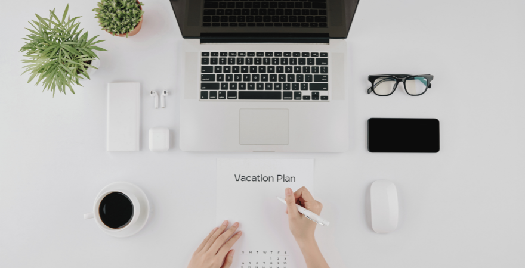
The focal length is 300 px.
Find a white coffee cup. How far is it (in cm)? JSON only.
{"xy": [98, 215], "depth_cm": 58.7}
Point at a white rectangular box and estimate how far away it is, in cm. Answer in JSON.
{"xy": [123, 117], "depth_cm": 64.3}
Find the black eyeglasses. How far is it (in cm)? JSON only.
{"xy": [394, 80], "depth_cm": 64.1}
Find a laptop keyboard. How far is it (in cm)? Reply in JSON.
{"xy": [263, 76], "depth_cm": 63.5}
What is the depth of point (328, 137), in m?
0.62
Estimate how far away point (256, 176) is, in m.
0.65
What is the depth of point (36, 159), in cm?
66.8
